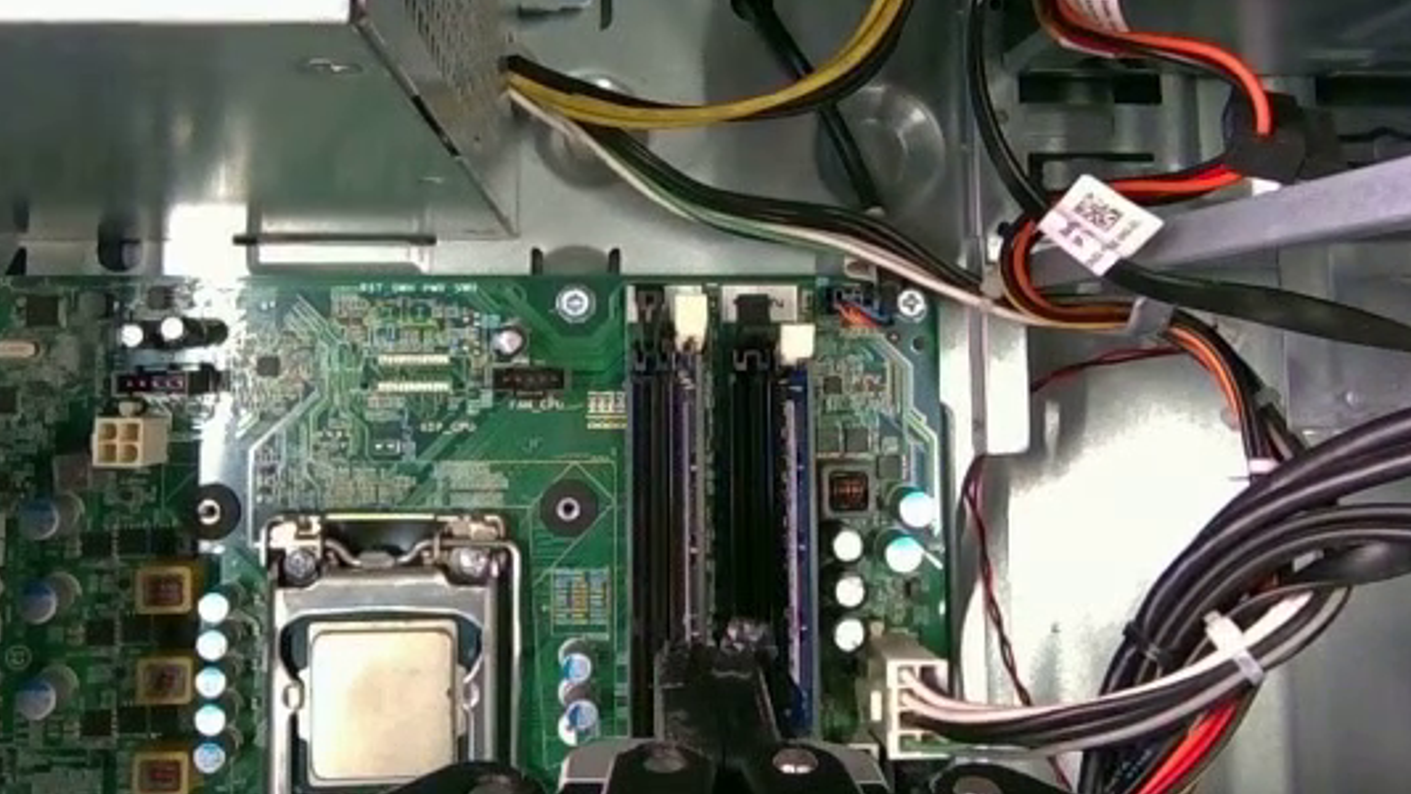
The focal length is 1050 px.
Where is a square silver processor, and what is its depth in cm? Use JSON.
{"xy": [379, 681], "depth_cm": 21.2}
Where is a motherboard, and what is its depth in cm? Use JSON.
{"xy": [181, 562], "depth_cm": 21.3}
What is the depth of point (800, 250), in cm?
23.3
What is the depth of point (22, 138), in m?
0.128
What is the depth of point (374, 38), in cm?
9.1
